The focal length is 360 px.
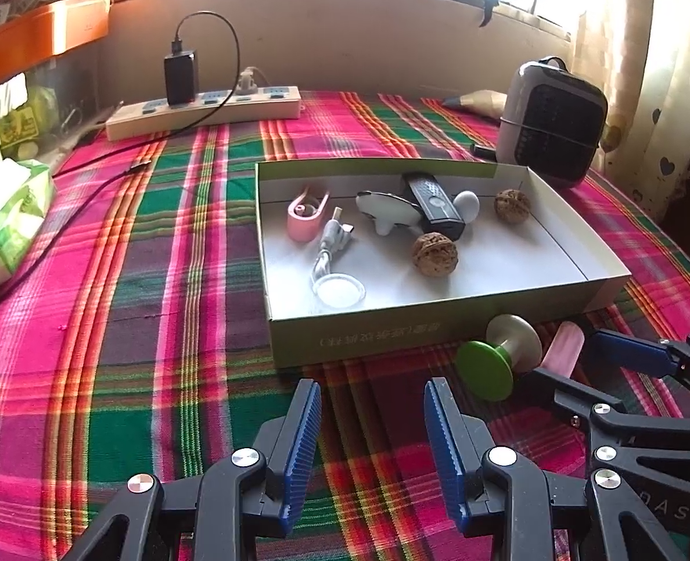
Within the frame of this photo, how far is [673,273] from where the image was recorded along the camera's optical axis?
268 mm

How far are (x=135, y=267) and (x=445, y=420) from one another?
20.7 centimetres

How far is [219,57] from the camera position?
1.594 feet

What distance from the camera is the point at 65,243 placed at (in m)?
0.215

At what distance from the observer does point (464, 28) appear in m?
0.507

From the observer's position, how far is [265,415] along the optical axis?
147mm

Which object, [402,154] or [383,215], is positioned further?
[402,154]

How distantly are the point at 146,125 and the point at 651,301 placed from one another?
566 millimetres

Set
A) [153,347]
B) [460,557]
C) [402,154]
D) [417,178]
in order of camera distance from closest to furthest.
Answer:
[460,557], [153,347], [417,178], [402,154]

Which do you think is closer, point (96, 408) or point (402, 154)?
point (96, 408)

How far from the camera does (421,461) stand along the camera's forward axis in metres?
0.137

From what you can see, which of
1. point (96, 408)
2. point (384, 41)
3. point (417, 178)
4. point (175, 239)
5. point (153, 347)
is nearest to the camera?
point (96, 408)

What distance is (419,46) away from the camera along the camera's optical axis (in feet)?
1.736

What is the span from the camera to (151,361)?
6.28 inches

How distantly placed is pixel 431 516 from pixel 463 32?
27.58 inches

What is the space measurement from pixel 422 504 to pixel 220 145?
13.95 inches

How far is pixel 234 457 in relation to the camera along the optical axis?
0.252 ft

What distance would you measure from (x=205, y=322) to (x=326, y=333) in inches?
2.85

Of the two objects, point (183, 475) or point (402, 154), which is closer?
point (183, 475)

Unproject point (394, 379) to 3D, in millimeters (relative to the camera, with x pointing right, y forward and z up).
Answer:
(24, 166, -48)

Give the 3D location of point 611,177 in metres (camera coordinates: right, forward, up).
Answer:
(0.447, 0.467, 0.183)

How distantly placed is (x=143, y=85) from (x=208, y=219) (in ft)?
1.455

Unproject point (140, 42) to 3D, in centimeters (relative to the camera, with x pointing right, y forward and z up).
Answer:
(-34.4, 42.3, 39.3)
